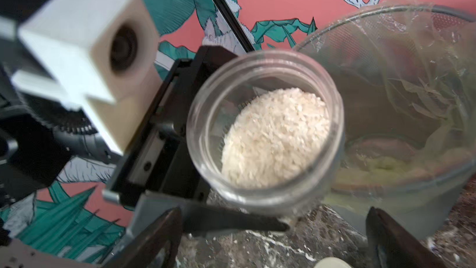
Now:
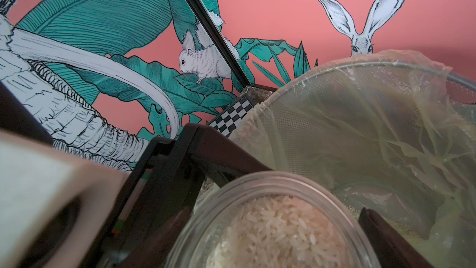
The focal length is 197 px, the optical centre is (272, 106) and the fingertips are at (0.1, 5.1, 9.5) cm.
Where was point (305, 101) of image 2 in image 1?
[320, 52]
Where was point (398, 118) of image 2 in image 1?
[399, 58]
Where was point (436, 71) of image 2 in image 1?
[425, 6]
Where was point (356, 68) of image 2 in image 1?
[362, 18]
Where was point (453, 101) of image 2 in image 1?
[439, 29]
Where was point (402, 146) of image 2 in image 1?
[404, 82]
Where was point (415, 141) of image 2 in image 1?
[414, 77]
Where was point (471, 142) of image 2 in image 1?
[452, 58]
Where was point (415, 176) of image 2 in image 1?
[417, 111]
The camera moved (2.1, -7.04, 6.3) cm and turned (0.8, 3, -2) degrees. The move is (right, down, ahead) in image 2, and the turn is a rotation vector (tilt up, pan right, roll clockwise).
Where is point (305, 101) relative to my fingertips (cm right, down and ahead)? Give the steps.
Same point in image 1: (320, 52)
Lens distortion: small, but non-square pixels can throw off triangulation
Depth by eye ≈ 27.4 cm
Right of the camera = (x - centre x) × depth / focal length = (305 - 272) × 27.4 / 197 = 4.6 cm
Down from the camera = (y - centre y) × depth / focal length = (101 - 106) × 27.4 / 197 = -0.7 cm
Offset = (right, down, depth) - fingertips = (4.6, -0.7, 27.4) - (0.1, 5.1, 9.5) = (4.5, -5.8, 17.9) cm
Between the fingers? no
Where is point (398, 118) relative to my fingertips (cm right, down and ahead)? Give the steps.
Same point in image 1: (399, 58)
Lens distortion: small, but non-square pixels can throw off triangulation
Depth by eye ≈ 23.0 cm
Right of the camera = (x - centre x) × depth / focal length = (398 - 272) × 23.0 / 197 = 14.7 cm
Down from the camera = (y - centre y) × depth / focal length = (118 - 106) × 23.0 / 197 = 1.4 cm
Offset = (right, down, depth) - fingertips = (14.7, 1.4, 23.0) - (0.1, 5.1, 9.5) = (14.6, -3.7, 13.5) cm
Between the fingers? no
